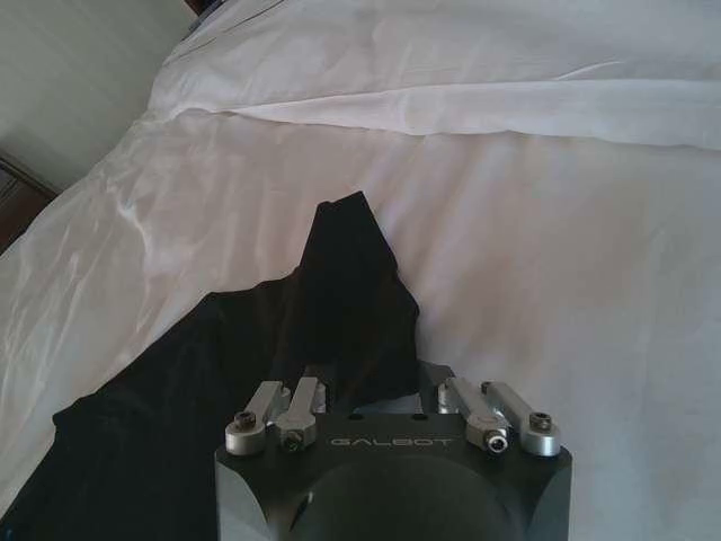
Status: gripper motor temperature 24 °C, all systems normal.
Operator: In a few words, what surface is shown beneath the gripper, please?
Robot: A bed with white sheets
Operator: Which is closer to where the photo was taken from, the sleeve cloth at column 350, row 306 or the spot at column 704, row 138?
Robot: The spot at column 704, row 138.
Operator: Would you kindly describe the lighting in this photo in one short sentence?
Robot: The lighting is fairly dim and soft.
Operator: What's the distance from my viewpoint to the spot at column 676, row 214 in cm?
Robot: About 18.9 centimeters.
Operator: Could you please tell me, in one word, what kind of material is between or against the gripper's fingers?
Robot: Fabric
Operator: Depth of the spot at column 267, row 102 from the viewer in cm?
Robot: About 55.6 centimeters.
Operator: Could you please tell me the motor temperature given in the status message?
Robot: The gripper motor temperature is 24 °C.
